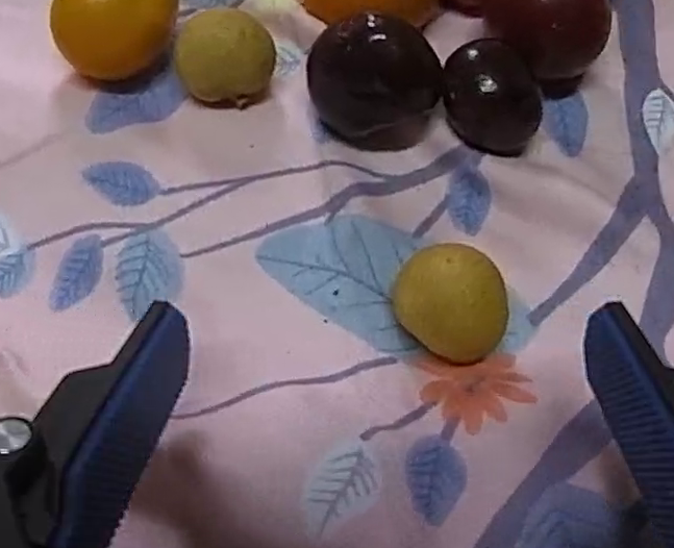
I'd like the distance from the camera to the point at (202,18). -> approximately 6.6 inches
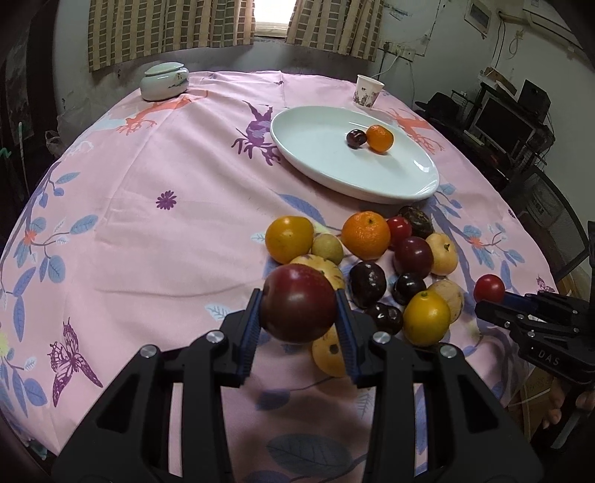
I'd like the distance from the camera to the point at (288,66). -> approximately 37.8 inches
